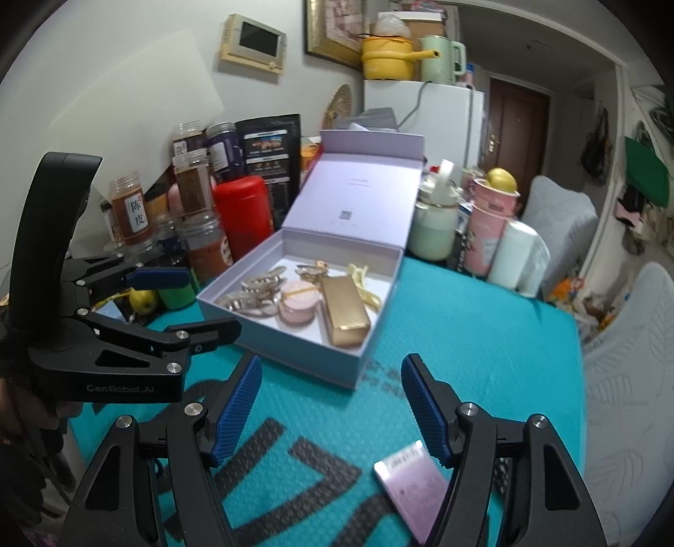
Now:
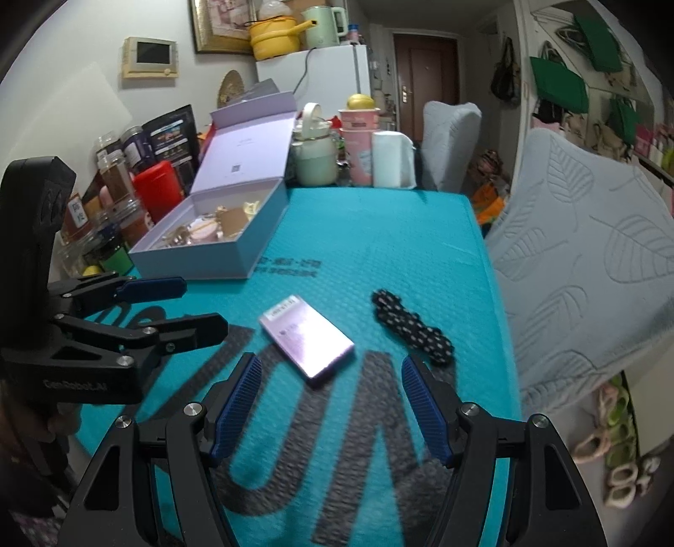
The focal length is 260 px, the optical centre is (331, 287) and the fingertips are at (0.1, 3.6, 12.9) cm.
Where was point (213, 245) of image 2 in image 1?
[328, 349]
